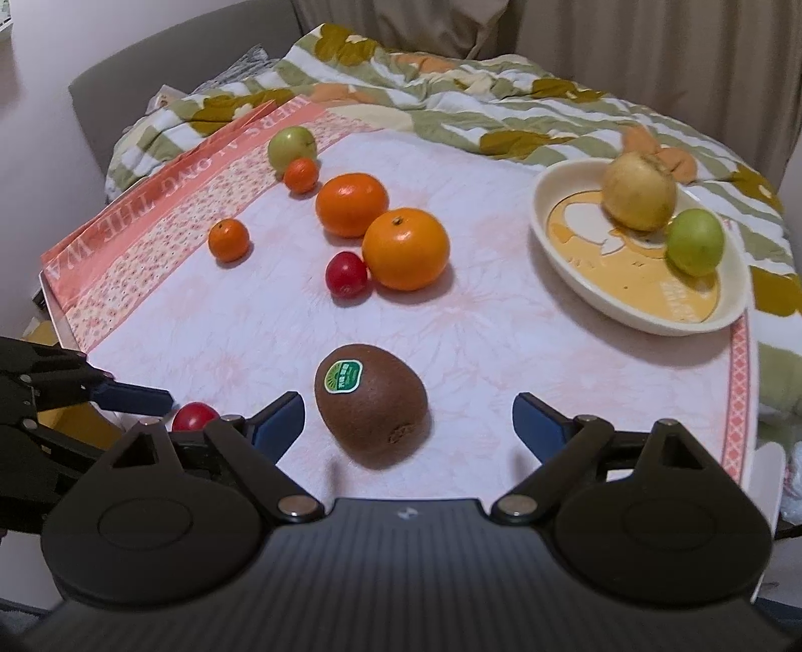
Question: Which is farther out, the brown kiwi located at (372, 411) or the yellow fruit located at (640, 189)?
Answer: yellow fruit

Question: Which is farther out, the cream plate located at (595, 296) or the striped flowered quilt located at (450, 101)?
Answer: striped flowered quilt

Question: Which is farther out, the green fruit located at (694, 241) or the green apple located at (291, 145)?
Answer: green apple

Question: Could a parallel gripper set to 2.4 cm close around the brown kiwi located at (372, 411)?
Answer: No

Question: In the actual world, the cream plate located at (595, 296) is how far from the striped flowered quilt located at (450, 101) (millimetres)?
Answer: 847

